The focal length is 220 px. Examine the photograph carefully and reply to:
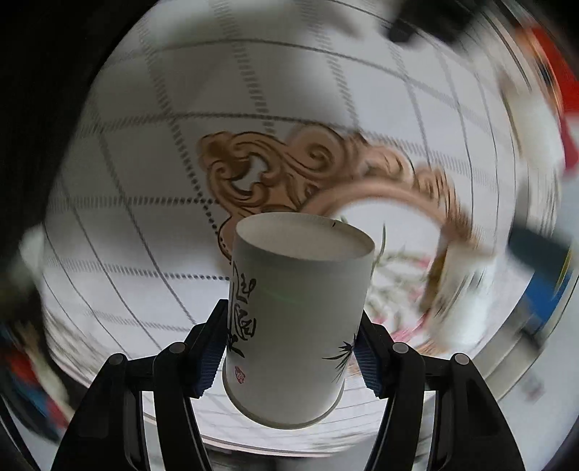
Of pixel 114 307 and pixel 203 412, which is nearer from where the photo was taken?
pixel 114 307

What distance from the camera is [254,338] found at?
0.08 meters

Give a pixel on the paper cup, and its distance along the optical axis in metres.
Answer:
[296, 319], 0.070 metres

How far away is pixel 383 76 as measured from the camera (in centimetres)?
12.1

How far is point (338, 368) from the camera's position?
8.2cm

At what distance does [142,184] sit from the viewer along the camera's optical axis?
132 mm

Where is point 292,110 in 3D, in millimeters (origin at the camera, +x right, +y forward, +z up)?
(3, 128, 88)

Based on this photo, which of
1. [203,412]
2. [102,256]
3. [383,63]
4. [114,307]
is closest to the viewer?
[383,63]

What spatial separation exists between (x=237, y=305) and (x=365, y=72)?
6.75 inches

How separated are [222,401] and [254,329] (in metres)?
0.26

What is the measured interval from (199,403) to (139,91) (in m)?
0.37

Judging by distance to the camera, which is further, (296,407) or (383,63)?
(383,63)

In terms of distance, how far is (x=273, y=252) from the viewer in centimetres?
6.6

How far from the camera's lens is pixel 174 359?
0.06 meters

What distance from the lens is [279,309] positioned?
6.9 centimetres

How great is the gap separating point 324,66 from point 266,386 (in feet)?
0.62

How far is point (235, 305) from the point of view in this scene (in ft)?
0.27

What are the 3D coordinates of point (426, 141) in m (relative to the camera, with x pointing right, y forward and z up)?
(0.113, 0.143, 0.085)

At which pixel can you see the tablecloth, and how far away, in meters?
(144, 181), 0.131 meters

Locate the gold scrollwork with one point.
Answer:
[275,174]
